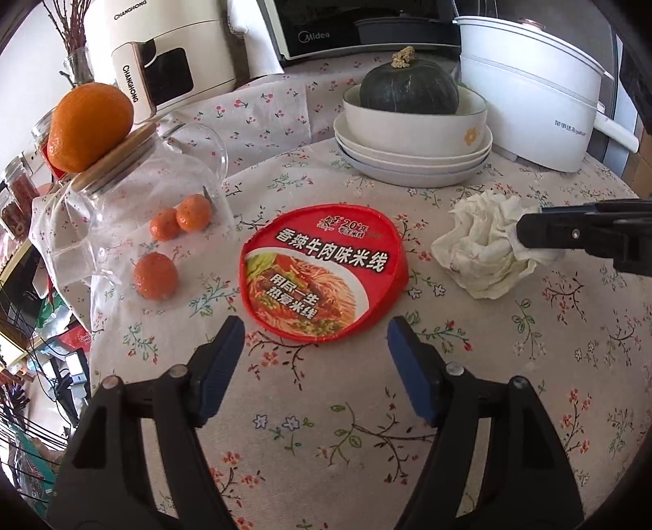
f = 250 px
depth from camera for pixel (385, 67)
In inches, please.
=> It's about 7.2 inches away.
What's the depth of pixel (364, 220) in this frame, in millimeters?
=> Around 179 millimeters.
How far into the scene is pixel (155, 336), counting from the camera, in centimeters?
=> Roughly 16.2 centimeters from the viewpoint.
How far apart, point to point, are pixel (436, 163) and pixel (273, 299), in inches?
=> Roughly 6.5 inches.
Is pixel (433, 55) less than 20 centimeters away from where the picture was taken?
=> No.
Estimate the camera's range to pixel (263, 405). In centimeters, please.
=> Estimated at 12.3 centimeters.
